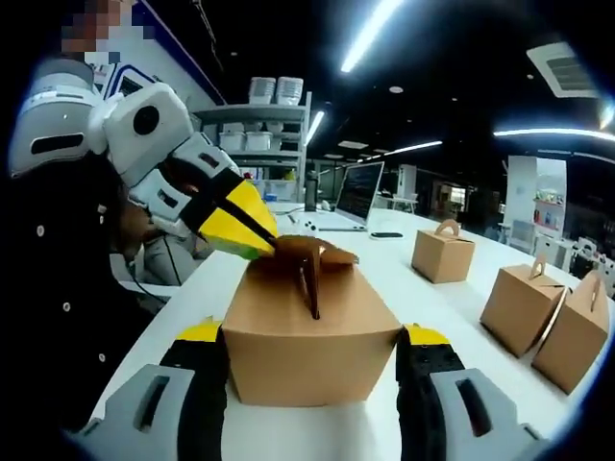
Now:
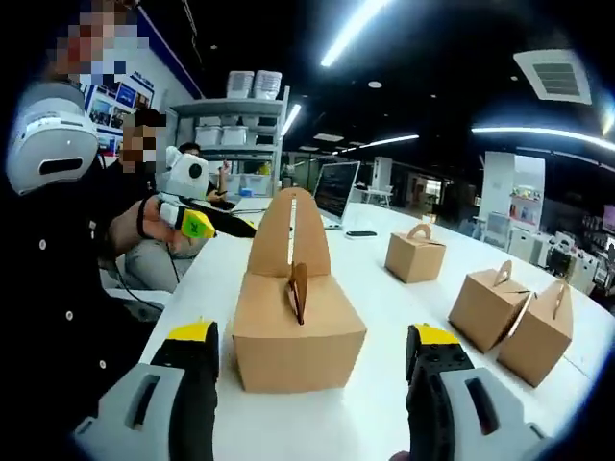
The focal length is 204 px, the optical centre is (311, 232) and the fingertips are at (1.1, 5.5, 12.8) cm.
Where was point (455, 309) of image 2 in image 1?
[487, 310]
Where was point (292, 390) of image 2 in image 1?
[302, 402]
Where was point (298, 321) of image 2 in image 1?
[312, 314]
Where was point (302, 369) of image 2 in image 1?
[315, 376]
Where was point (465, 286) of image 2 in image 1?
[498, 282]
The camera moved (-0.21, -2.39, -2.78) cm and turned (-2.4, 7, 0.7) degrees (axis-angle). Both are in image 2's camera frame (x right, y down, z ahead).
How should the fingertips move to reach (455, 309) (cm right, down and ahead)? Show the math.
Match in image 1: (487, 310)
Lens distortion: too large to triangulate
Estimated depth ≈ 23.8 cm
Right of the camera ≈ 22.1 cm
Down from the camera ≈ 11.9 cm
From the fingertips = (right, down, depth) - fingertips = (22.1, 11.9, 23.8) - (1.1, 5.5, 12.8) = (21.0, 6.4, 11.0) cm
Would the fingertips close on that exact spot? no
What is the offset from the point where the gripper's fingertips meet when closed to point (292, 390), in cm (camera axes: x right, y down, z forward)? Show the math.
Match in image 1: (302, 402)
Lens distortion: too large to triangulate
Estimated depth ≈ 14.2 cm
Right of the camera ≈ -1.7 cm
Down from the camera ≈ 14.3 cm
From the fingertips = (right, down, depth) - fingertips = (-1.7, 14.3, 14.2) - (1.1, 5.5, 12.8) = (-2.8, 8.8, 1.4) cm
Would the fingertips close on that exact spot? no
